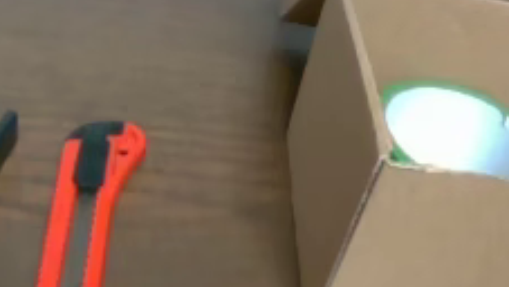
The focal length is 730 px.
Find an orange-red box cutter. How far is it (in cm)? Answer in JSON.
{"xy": [104, 151], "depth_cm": 33.8}
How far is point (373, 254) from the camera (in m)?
0.253
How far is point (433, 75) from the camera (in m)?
0.369
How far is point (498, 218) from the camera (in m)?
0.242
